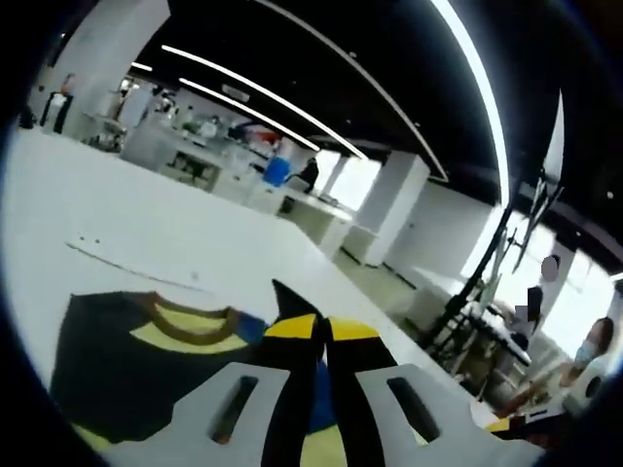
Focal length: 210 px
How far back from the lens is point (239, 191) (m)?
About 2.09 m
Which has the lower depth value, point (316, 231) or point (421, 289)?
Point (421, 289)
Of point (367, 341) and point (204, 155), which is a longer way from the camera?
Point (204, 155)
how far apart point (223, 113) and point (271, 187)
(in m)
About 4.71 m
I'm checking: point (271, 187) further than 1 m from the camera? True or false?
True
For this image, determine the depth of point (223, 113). (in m)
About 5.02 m
In three-dimensional space, how far apart are point (316, 231) and point (204, 155) (m)?
About 1.86 m
